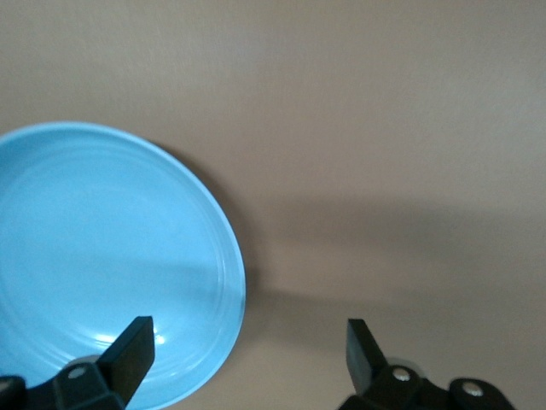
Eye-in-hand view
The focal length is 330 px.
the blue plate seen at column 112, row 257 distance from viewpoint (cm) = 22.4
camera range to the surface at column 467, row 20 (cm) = 19.0
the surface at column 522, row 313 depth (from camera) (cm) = 22.7
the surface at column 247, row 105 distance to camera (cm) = 20.3
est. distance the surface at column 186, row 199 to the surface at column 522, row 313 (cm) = 24.2
